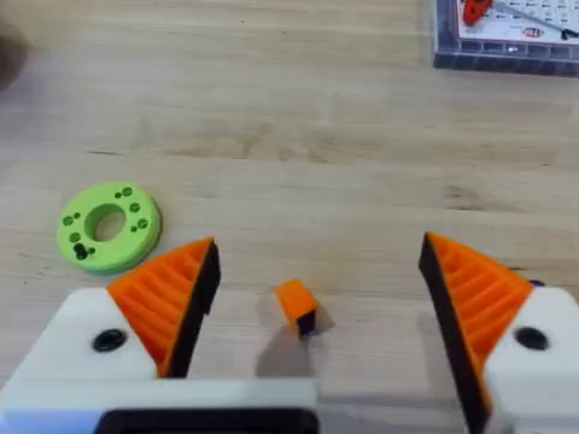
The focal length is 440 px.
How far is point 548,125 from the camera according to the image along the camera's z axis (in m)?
0.46

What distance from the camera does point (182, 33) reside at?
0.53 m

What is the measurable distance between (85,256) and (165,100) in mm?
193

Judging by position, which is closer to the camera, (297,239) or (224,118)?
(297,239)

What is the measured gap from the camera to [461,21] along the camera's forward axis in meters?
0.47

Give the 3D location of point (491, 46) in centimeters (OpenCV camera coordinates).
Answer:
(21.9, -18.6, 46.5)

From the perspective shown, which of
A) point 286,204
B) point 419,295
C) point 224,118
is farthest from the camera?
point 224,118

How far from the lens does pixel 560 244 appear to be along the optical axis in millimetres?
409

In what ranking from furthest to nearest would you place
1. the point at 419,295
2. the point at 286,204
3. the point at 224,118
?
the point at 224,118 > the point at 286,204 > the point at 419,295

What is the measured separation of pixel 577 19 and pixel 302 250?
398mm

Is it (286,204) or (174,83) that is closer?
(286,204)

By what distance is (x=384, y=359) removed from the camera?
377mm

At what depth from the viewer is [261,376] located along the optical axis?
14.85 inches

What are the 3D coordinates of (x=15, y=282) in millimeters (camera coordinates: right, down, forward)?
(-251, 60, 419)

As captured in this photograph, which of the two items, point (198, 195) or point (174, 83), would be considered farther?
point (174, 83)

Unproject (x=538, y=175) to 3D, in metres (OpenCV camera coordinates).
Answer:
(0.255, -0.043, 0.439)

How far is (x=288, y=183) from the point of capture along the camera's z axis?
0.45 m

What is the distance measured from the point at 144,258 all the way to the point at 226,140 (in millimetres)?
147

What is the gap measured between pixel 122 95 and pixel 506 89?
43.0cm

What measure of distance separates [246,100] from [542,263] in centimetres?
34.5

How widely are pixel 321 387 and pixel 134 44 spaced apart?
0.44 meters

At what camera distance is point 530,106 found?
1.548 feet

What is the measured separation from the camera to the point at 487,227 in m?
0.42
